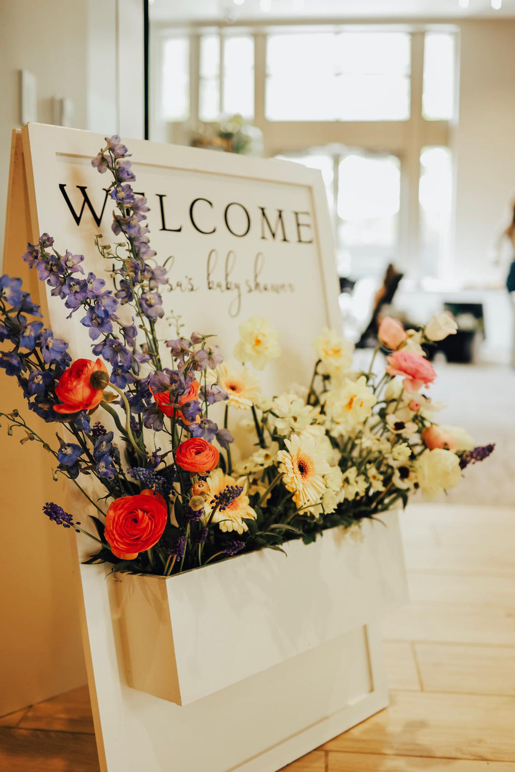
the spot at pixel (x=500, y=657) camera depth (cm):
206.4
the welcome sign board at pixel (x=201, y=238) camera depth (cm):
180.6
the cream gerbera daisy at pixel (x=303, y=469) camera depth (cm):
158.0
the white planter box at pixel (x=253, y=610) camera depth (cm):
161.5
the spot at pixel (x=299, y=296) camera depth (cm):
194.2
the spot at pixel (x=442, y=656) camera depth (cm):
207.0
